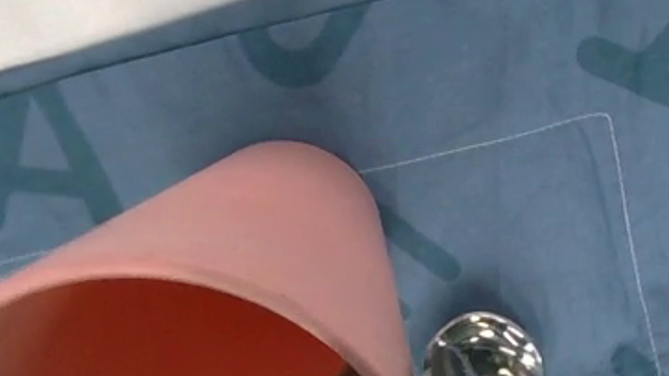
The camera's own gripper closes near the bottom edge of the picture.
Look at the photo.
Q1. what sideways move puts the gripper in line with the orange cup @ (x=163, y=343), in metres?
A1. left 0.067

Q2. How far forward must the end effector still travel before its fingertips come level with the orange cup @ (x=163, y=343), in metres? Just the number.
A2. 0.029

